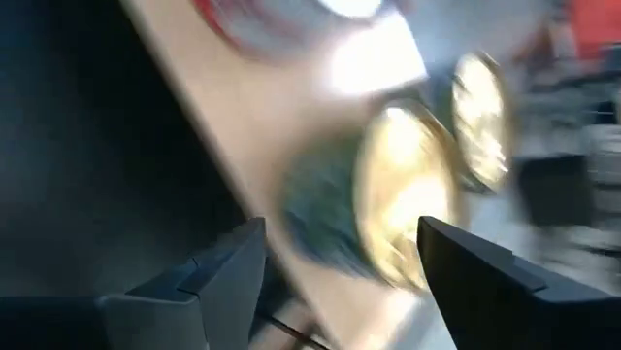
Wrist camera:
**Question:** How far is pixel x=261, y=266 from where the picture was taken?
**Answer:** Looks like 9.5 centimeters.

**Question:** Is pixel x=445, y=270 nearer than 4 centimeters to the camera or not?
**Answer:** No.

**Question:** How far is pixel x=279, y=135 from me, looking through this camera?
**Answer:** Looks like 18.7 centimeters.

